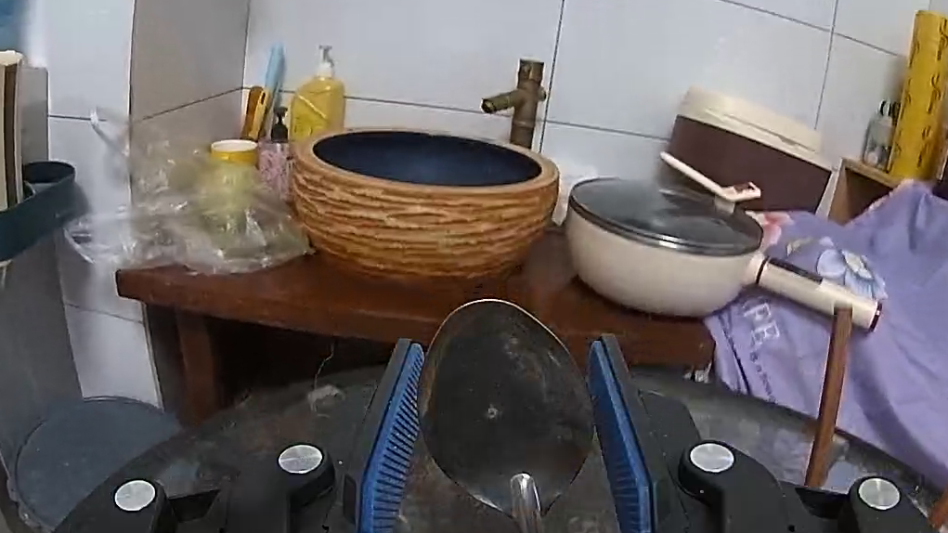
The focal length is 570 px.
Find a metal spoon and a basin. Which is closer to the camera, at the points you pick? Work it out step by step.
Metal spoon: at (502, 398), depth ≈ 11.4 cm
Basin: at (383, 201), depth ≈ 64.6 cm
Depths: 11.4 < 64.6
Closer: metal spoon
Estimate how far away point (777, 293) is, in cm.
69.4
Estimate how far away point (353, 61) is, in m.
1.012
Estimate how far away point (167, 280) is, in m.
0.626
